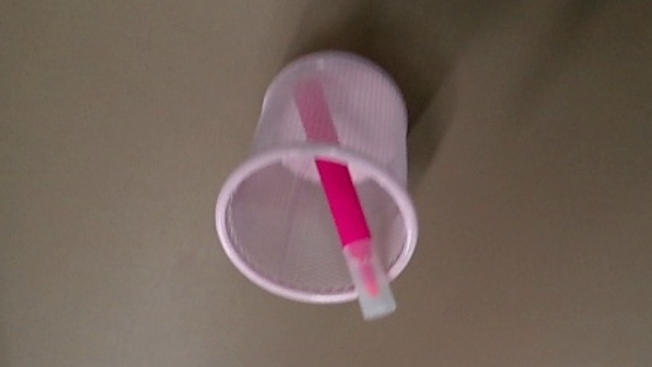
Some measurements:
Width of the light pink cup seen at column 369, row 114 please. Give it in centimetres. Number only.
6.9
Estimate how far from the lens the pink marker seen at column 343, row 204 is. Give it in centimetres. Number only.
26.4
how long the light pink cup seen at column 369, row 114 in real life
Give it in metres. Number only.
0.120
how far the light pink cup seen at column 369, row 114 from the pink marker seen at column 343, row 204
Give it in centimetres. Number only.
4.1
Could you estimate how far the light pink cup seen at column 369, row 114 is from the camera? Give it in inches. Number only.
10.0
